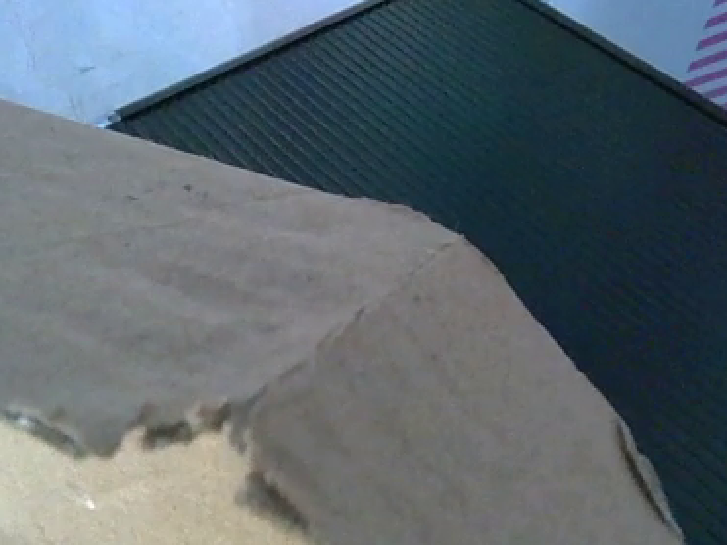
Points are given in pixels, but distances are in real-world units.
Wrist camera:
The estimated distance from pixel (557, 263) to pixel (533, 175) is 4 cm.
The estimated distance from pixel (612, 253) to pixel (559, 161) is 5 cm.
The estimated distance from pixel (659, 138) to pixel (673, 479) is 14 cm.
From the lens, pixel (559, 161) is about 28 cm away.
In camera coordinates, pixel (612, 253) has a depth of 25 cm.
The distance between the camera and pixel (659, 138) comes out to 28 cm.
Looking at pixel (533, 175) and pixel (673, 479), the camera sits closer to pixel (673, 479).
